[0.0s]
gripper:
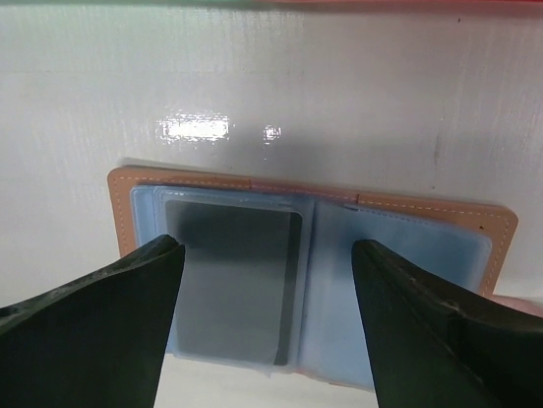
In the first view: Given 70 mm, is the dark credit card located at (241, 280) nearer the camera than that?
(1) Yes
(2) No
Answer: 2
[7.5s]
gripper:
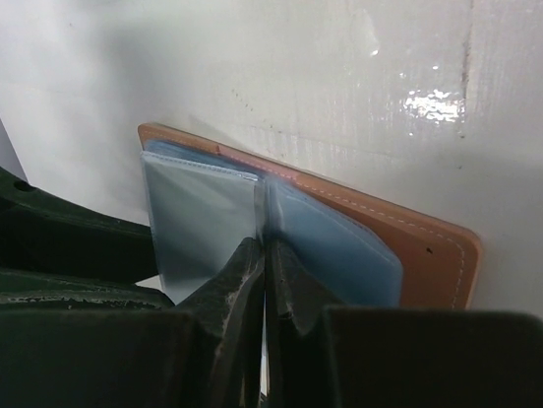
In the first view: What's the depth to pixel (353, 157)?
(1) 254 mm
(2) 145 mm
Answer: 2
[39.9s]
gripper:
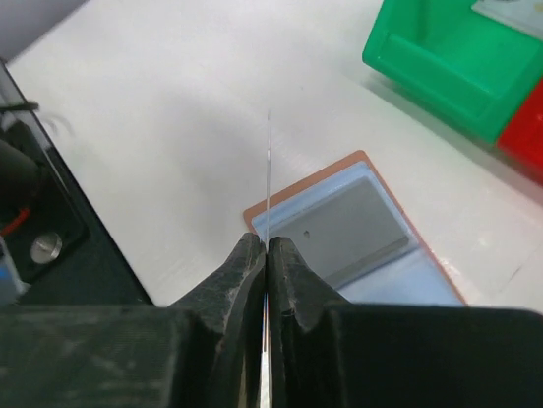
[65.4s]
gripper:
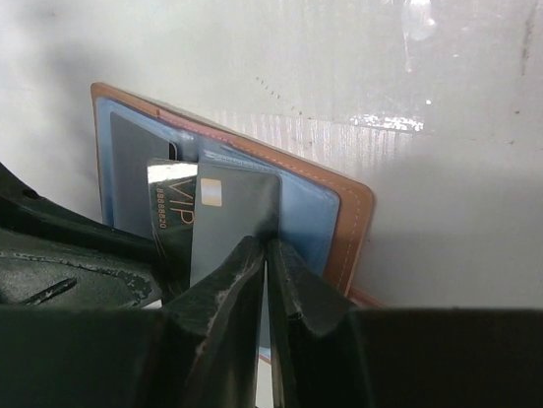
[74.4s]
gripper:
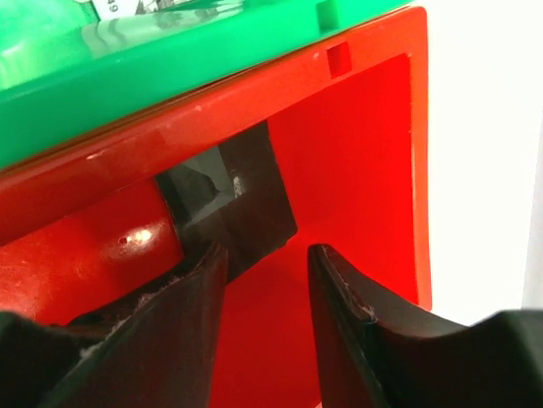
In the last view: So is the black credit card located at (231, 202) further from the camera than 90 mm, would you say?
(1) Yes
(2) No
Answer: 1
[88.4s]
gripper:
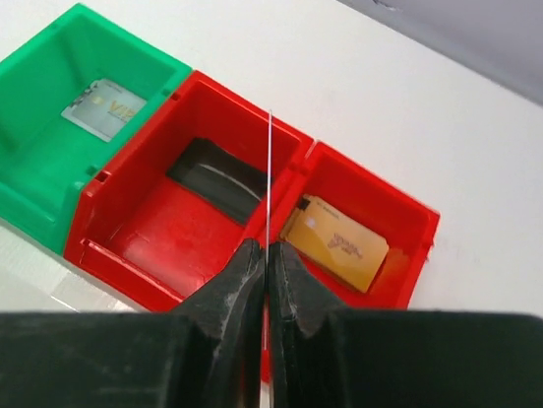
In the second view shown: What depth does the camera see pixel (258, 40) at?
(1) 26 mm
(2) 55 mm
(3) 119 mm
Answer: 3
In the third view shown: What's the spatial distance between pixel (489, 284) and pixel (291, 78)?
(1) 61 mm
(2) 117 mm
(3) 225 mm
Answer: 3
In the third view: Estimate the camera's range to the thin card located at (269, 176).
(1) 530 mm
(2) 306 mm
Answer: 2
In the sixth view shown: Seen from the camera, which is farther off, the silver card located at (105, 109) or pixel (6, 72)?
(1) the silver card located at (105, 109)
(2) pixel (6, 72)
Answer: 1
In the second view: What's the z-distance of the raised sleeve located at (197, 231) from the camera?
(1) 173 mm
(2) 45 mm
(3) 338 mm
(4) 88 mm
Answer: 1
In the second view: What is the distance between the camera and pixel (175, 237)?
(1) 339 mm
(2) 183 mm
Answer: 2
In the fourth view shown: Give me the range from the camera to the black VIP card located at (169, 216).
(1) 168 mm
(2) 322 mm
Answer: 1
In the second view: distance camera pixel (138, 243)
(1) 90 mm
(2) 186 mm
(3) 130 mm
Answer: 2
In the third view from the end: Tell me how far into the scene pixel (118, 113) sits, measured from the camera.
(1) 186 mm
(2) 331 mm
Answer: 1
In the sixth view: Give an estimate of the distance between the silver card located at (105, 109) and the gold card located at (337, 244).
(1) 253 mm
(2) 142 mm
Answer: 1
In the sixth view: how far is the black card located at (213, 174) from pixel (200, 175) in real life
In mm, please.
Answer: 12 mm
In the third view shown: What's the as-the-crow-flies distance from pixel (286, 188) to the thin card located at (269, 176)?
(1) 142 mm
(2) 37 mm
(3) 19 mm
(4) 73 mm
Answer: 3
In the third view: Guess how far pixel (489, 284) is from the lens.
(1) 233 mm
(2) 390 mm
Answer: 1
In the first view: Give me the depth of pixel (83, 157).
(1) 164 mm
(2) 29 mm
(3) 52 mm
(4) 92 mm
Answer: 1
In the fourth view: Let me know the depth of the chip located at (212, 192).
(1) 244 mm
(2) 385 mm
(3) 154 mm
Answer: 3
